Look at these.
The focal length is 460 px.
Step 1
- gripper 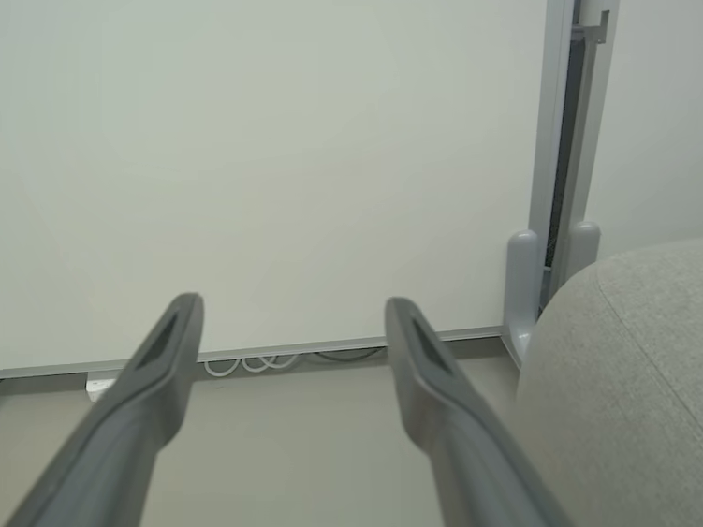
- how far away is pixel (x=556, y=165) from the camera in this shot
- About 623 mm.
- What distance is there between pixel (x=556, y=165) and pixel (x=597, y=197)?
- About 82 mm.
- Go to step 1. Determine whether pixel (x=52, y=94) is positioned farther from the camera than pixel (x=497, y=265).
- No.
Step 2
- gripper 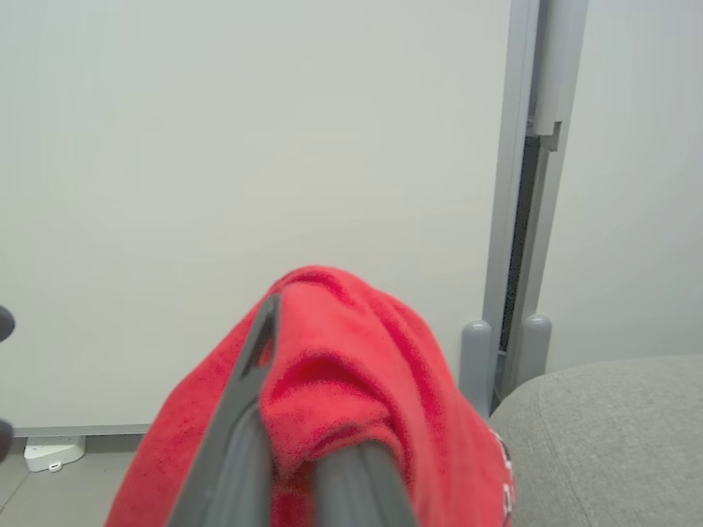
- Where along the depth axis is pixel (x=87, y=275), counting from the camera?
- About 585 mm.
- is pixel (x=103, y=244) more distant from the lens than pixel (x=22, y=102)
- Yes.
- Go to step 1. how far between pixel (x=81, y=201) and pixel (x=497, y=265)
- About 601 mm.
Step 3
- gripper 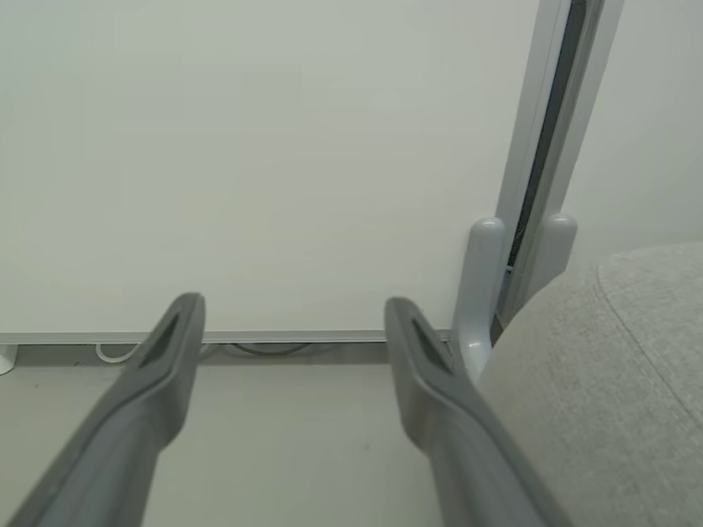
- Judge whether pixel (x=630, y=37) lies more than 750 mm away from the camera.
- No.
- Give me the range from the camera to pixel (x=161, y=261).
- About 533 mm.
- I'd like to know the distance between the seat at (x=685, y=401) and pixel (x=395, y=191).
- About 362 mm.
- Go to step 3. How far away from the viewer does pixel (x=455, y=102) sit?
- About 472 mm.
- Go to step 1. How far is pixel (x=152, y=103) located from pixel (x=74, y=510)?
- About 586 mm.
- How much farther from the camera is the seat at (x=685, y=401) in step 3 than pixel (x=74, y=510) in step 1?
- 133 mm.
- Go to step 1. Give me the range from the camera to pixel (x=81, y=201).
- About 606 mm.
